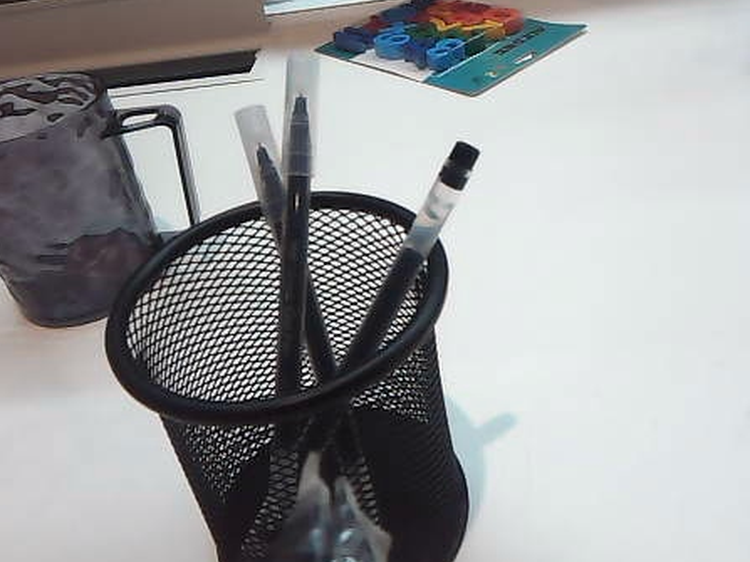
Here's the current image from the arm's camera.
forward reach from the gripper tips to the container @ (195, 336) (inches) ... 4.5
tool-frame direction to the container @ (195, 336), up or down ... down
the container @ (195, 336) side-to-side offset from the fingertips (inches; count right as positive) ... -2.2
